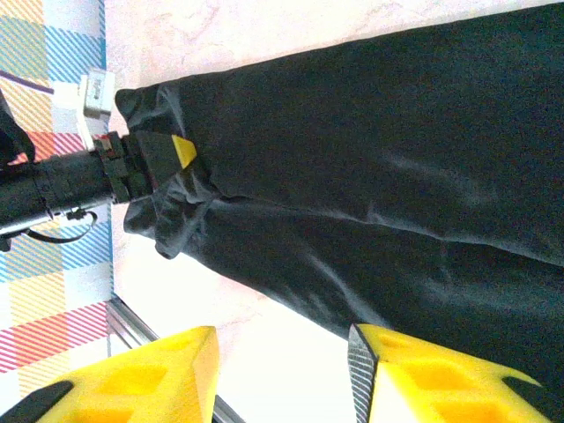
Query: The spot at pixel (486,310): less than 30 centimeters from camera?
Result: Yes
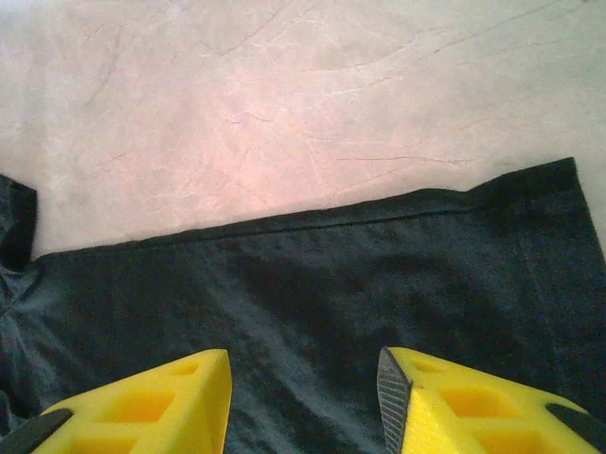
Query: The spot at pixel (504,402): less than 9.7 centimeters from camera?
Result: Yes
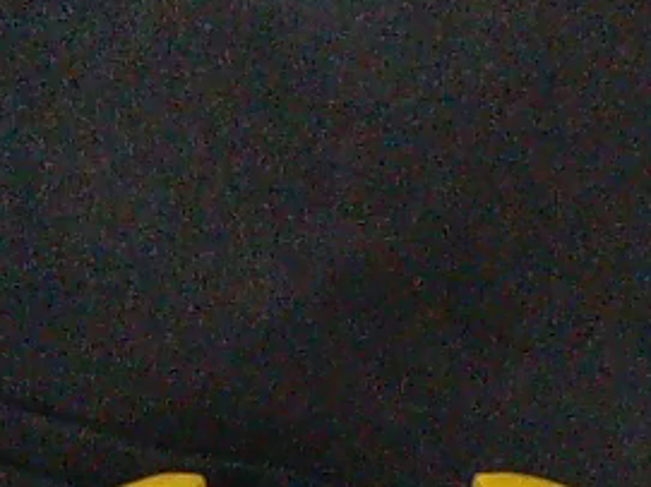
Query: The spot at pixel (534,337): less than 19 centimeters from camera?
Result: Yes
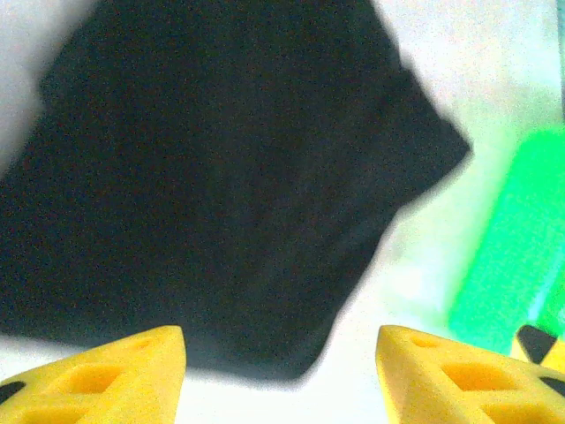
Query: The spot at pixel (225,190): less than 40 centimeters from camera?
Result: Yes
